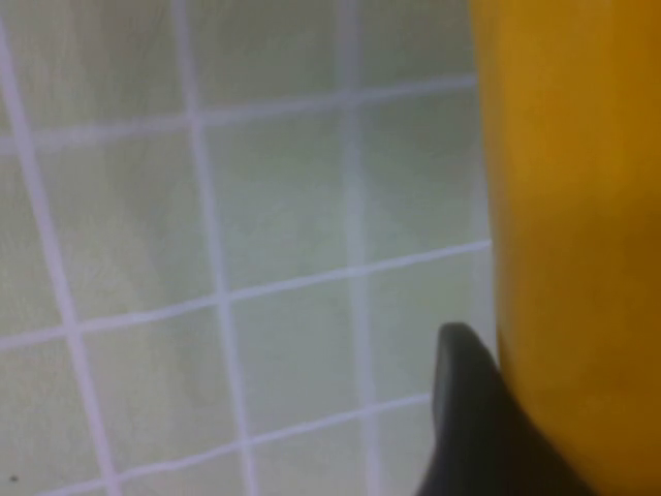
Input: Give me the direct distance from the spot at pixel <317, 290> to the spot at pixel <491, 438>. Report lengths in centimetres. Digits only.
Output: 10.4
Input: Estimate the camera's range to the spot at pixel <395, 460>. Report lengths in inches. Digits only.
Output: 8.3
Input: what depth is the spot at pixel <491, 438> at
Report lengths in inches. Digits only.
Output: 3.1
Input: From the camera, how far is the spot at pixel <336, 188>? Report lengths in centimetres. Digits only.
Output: 17.1
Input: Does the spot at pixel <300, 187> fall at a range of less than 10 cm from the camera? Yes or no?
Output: no
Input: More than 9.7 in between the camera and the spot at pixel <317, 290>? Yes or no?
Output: no
